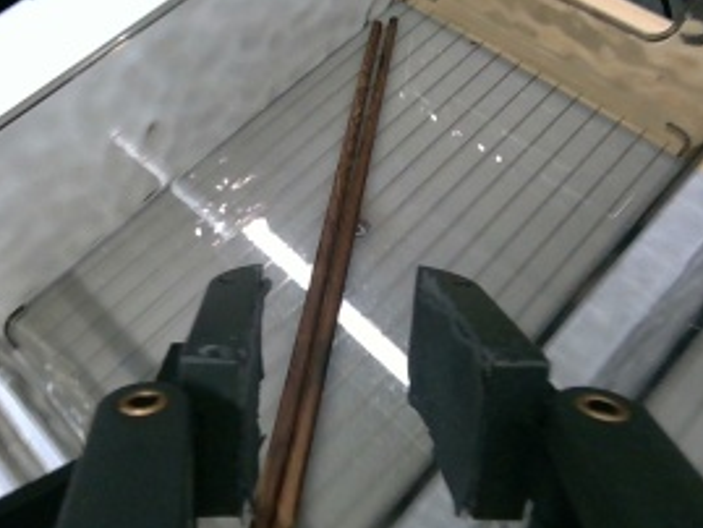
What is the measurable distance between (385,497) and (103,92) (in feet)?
0.534

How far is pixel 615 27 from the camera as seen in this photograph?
0.243 metres

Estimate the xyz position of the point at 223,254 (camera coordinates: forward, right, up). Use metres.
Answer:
(0.223, -0.051, 0.004)

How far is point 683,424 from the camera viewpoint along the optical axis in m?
0.199

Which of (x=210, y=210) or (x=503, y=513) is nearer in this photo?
(x=503, y=513)

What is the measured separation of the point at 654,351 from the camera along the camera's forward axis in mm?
210

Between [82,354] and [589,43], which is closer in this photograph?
[82,354]

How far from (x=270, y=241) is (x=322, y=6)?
0.108 m

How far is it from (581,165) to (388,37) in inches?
4.17

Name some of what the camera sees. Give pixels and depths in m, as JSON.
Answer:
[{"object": "brown wooden chopsticks", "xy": [343, 192], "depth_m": 0.232}]

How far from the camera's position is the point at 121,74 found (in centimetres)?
18.4

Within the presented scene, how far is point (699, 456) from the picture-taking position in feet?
0.638

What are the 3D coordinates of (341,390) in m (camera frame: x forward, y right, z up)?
(0.200, -0.004, -0.044)

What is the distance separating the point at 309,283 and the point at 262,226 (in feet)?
0.106

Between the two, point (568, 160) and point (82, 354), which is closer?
point (82, 354)

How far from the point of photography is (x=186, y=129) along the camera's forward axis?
226mm

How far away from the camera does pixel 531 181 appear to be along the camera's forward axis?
0.241m

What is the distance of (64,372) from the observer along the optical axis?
0.658 feet
